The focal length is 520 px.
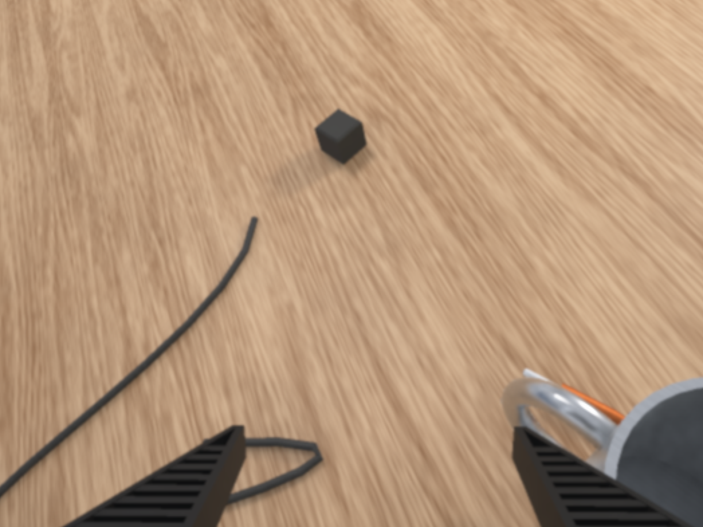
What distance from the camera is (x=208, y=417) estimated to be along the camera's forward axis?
10.58 inches

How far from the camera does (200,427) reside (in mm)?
267

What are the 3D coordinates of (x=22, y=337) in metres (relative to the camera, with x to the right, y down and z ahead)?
(-0.198, 0.045, 0.319)

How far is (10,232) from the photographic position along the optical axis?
0.371m

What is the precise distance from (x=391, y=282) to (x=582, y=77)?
0.199m

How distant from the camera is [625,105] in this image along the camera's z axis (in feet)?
1.082

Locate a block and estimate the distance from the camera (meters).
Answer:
(341,136), 0.330 meters

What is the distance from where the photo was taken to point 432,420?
246 millimetres

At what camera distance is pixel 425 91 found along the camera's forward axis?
0.371 meters

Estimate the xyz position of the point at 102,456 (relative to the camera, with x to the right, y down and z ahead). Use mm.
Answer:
(-127, 99, 268)

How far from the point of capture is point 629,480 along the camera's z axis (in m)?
0.213

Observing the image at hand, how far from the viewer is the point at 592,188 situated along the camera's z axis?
11.83 inches

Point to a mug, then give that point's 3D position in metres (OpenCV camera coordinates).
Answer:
[698,460], at (0.135, 0.077, 0.197)
